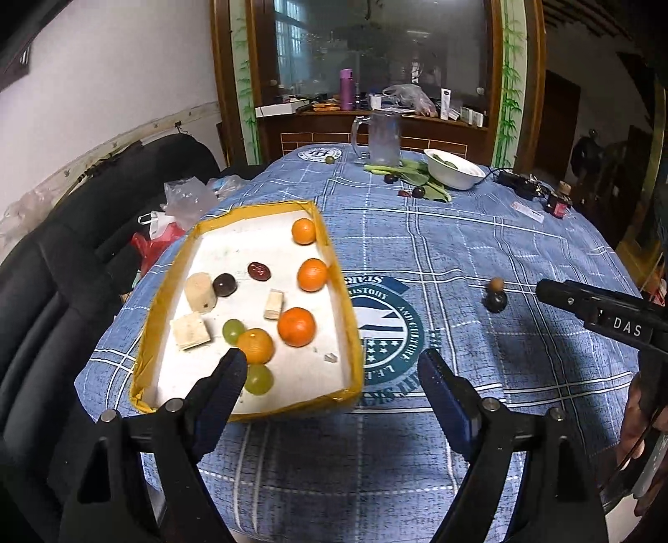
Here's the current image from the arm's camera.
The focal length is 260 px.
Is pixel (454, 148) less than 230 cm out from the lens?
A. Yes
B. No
A
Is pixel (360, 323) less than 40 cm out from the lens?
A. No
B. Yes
B
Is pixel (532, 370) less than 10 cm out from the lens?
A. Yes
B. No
B
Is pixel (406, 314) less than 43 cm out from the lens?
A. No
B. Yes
B
